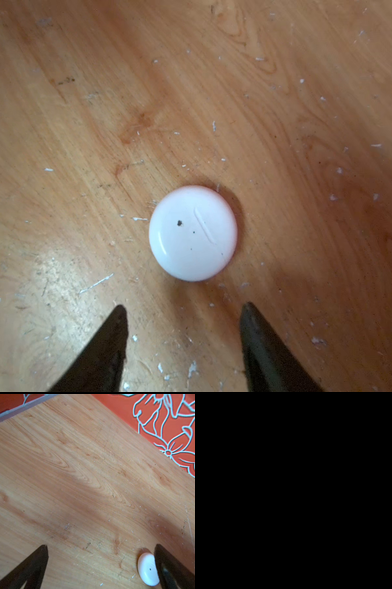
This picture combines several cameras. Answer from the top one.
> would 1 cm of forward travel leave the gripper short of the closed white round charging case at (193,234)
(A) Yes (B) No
A
